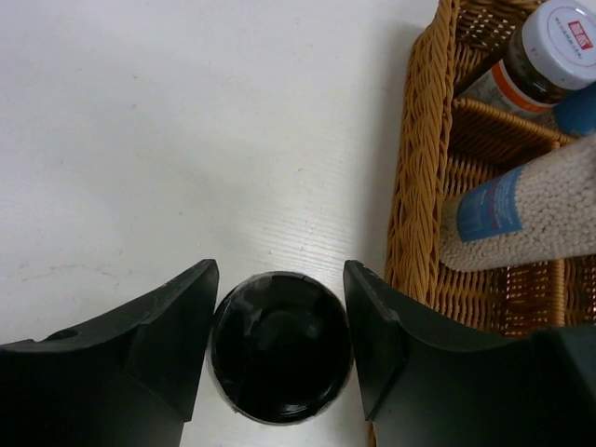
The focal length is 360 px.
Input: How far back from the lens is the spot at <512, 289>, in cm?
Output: 27.6 cm.
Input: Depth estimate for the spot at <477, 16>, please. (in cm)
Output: 30.9 cm.
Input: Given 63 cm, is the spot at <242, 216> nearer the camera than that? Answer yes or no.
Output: Yes.
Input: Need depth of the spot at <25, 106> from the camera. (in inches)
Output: 9.6 in.
